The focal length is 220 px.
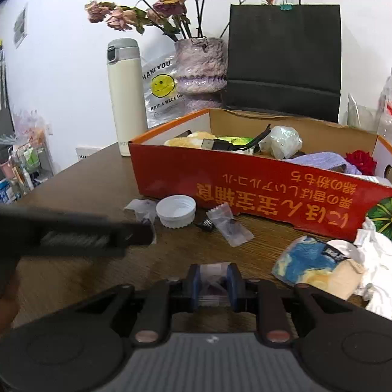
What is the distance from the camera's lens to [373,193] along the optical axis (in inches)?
5.73

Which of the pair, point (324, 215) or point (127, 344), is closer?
point (127, 344)

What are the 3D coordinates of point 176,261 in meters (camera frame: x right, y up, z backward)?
(-0.018, -0.056, -0.187)

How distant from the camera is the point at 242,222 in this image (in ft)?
0.732

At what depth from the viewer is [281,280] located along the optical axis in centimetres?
15.1

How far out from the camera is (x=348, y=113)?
408mm

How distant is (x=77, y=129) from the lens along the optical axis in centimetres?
109.2

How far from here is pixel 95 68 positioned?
0.805 m

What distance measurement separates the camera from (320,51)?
1.055 ft

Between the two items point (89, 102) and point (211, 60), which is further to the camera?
point (89, 102)

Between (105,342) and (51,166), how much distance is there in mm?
1880

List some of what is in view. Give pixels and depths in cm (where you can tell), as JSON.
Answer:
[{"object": "white plastic lid", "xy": [176, 211], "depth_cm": 22.4}, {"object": "cream thermos", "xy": [125, 96], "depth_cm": 36.6}, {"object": "clear plastic packet", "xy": [214, 283]}, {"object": "red cardboard box", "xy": [273, 193], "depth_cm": 19.7}]

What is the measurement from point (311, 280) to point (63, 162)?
1.623 m

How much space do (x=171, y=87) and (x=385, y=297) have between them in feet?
2.166

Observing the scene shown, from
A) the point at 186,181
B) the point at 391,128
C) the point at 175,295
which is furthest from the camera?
the point at 391,128

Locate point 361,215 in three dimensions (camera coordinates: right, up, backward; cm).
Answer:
(14.8, -1.4, -16.0)

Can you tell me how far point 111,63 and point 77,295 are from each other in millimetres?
362

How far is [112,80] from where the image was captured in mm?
348
